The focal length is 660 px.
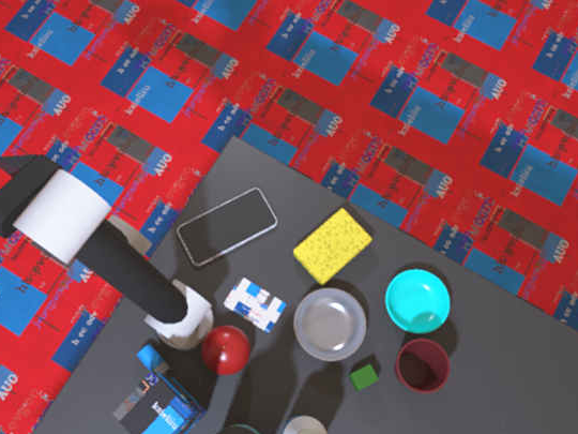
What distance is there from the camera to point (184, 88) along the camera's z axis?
2.087m

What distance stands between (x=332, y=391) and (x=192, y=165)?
1135 mm

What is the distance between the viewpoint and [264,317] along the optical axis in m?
1.054

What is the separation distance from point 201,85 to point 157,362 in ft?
4.144

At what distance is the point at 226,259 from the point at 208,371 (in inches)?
7.02

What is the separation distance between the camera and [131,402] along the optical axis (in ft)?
2.663

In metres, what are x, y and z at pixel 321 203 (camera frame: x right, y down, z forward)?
(0.055, -0.023, 1.112)

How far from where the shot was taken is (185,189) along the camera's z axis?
199.3 centimetres

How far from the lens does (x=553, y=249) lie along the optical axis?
1.977 metres

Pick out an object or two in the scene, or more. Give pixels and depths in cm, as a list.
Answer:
- sponge (332, 247): 106.1 cm
- phone (227, 226): 108.7 cm
- bowl (330, 324): 105.2 cm

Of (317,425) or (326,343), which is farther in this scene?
(326,343)

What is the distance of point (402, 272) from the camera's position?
105.6 cm

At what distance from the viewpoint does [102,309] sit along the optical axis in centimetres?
188.4

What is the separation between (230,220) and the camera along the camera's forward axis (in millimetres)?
1090

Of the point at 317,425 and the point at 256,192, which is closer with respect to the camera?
the point at 317,425

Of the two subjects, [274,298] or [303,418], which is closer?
[303,418]

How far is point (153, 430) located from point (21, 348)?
1201mm

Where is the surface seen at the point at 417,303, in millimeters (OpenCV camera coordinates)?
(205, 138, 1065)
